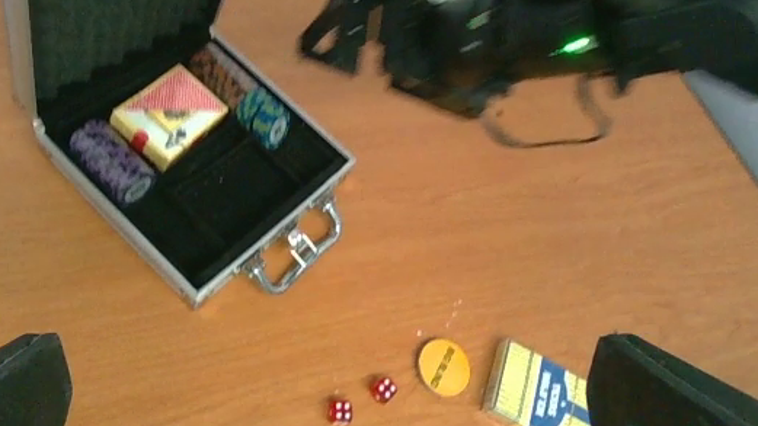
**Estimate how far the case handle sits to the left or right of the gripper tips.**
Just about 20 mm left.

**Tell me how much farther the gripper must advance to line up with the case handle.**
Around 362 mm forward.

